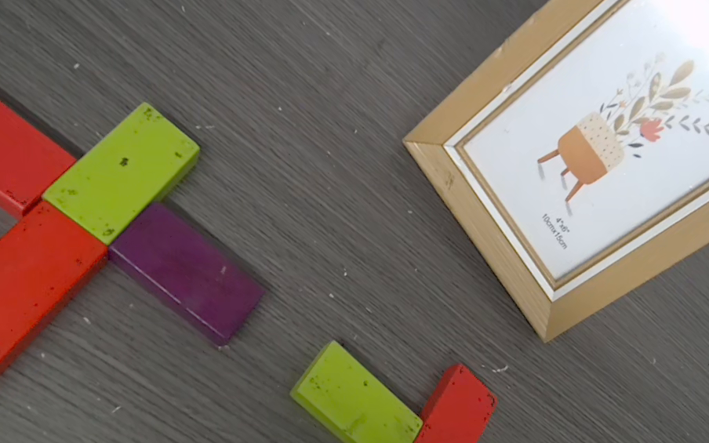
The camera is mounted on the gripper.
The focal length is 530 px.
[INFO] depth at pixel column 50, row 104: 26 cm
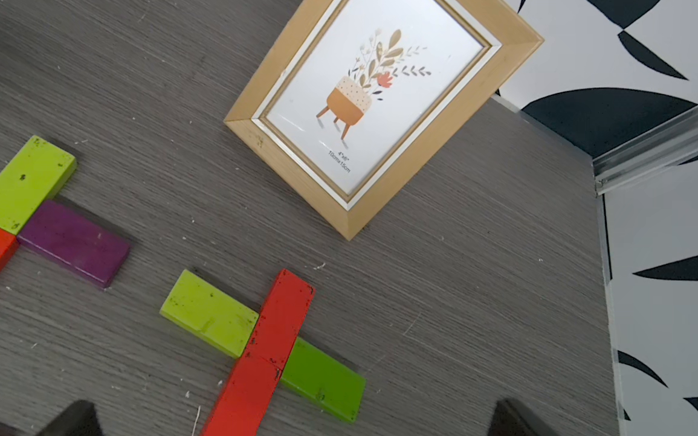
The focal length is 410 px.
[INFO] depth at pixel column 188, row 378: 26 cm
